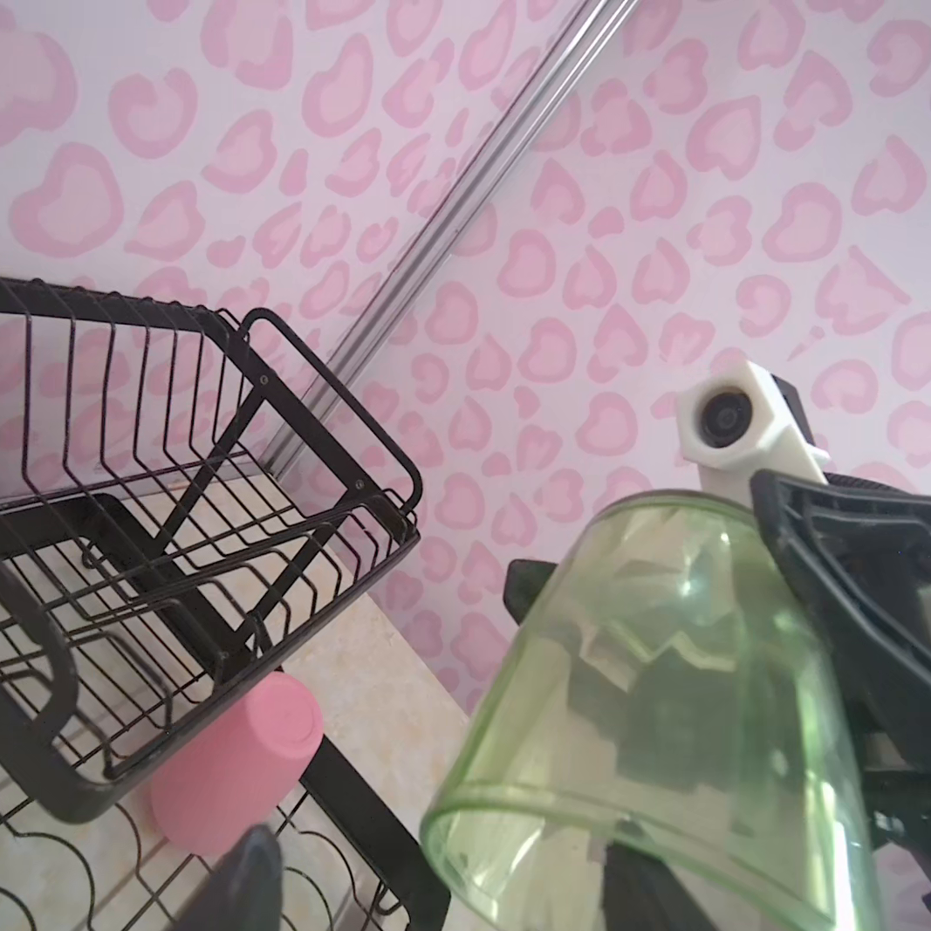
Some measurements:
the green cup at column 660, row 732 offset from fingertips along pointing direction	1 centimeter
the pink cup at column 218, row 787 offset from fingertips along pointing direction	20 centimeters
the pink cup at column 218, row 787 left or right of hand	left
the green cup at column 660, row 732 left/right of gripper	right
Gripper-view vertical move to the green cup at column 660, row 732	up
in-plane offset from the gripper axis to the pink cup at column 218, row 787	13 centimeters left and 21 centimeters down
